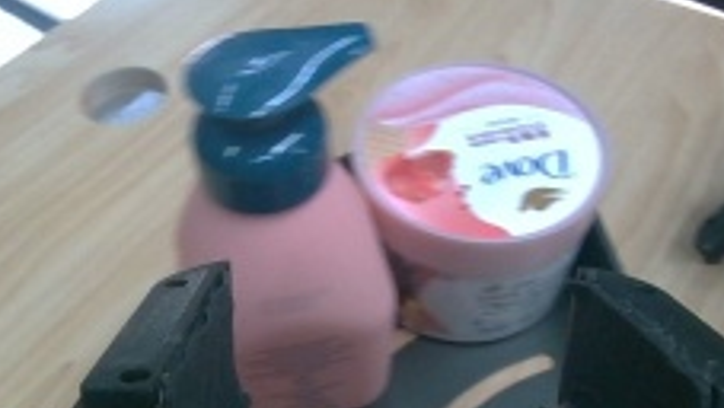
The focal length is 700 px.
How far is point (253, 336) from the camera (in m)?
0.212
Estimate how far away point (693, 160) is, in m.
0.350
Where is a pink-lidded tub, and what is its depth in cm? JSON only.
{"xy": [480, 151], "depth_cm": 25.8}
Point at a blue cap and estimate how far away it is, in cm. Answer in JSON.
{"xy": [259, 71], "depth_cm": 17.2}
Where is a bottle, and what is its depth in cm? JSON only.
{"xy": [275, 211], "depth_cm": 19.1}
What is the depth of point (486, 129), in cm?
26.5
